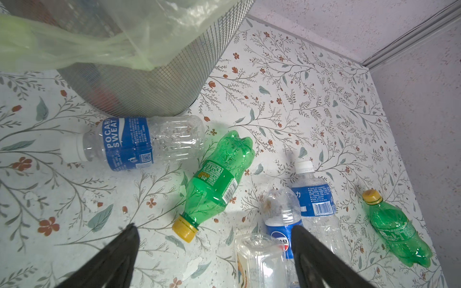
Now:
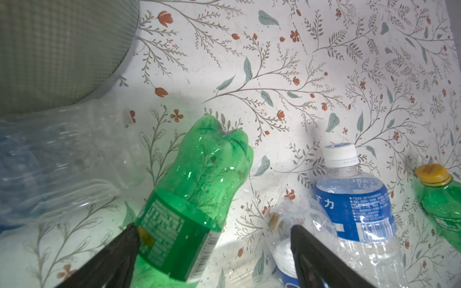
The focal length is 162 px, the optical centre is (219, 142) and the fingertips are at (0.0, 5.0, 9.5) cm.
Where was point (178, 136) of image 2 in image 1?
[213, 143]
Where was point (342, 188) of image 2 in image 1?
[304, 184]
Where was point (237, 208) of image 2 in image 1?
[243, 191]
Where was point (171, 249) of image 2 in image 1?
[217, 179]
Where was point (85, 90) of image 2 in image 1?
[179, 112]
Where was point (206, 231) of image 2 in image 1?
[232, 177]
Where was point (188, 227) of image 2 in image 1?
[224, 172]
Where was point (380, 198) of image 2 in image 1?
[324, 189]
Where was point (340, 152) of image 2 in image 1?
[303, 164]
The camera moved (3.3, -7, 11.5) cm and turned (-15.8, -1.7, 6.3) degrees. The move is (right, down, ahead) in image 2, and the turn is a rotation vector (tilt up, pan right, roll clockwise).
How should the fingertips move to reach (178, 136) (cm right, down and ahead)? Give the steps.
In image 1: (213, 143)
Lens distortion: small
Without the rotation = (213, 143) rotated by (15.8, 1.7, -6.3) degrees = (215, 98)
Shift in y = 98 − 136 = -38 px
Pixels from centre = 98 − 142 = -44 px
Depth = (focal length × move down − pixels from centre × move ahead) ÷ shift = (162 × (-7) − (-44) × 11.5) ÷ (-38) = (-1134 − (-506)) ÷ (-38) = -628 ÷ (-38) = 16.5 cm
Right of the camera = (x − centre x) × depth ÷ focal length = (178 − 219) × 16.5 ÷ 162 = -4.2 cm
Down from the camera = (y − centre y) × depth ÷ focal length = (136 − 142) × 16.5 ÷ 162 = -0.6 cm
From the fingertips = (right, down, depth) − fingertips = (-4.2, -0.6, 16.5) − (0.0, 5.0, 9.5) = (-4.2, -5.6, 7.0) cm
If I closed now, would that point be between the fingertips? no
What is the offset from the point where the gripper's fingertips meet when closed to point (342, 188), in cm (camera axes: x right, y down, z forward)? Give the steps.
In image 1: (304, 184)
Lens distortion: small
Without the rotation = (304, 184) rotated by (15.8, 1.7, -6.3) degrees = (310, 129)
Shift in y = 129 − 188 = -59 px
Pixels from centre = 129 − 142 = -13 px
Depth = (focal length × move down − pixels from centre × move ahead) ÷ shift = (162 × (-7) − (-13) × 11.5) ÷ (-59) = (-1134 − (-149.5)) ÷ (-59) = -984.5 ÷ (-59) = 16.7 cm
Right of the camera ≈ 12.9 cm
Down from the camera ≈ 4.5 cm
From the fingertips = (right, down, depth) − fingertips = (12.9, 4.5, 16.7) − (0.0, 5.0, 9.5) = (12.9, -0.5, 7.2) cm
If I closed now, would that point be between the fingertips? no
